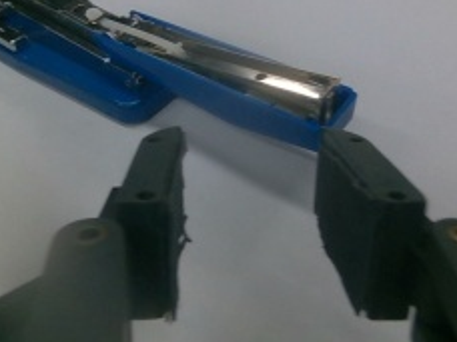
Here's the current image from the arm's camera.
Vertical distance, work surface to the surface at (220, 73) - 1.3 in
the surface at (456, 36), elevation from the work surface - 0.0 in
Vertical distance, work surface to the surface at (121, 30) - 1.2 in
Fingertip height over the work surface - 1.9 in
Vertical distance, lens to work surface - 5.2 in
